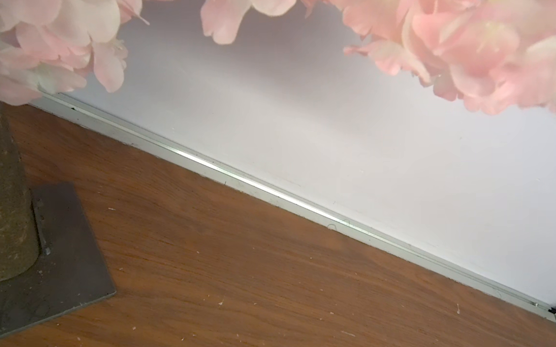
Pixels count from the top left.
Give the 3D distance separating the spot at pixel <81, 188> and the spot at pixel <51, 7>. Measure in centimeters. 32.5 cm
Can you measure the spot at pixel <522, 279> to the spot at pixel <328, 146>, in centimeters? 46.9 cm
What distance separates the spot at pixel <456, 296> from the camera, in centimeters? 52.0 cm
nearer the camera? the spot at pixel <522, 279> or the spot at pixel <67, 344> The spot at pixel <67, 344>
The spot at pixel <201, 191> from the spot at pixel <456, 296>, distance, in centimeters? 44.9 cm
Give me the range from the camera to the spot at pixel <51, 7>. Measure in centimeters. 11.7 cm
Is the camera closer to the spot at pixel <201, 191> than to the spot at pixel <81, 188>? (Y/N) N
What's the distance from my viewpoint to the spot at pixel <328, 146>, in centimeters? 45.5 cm
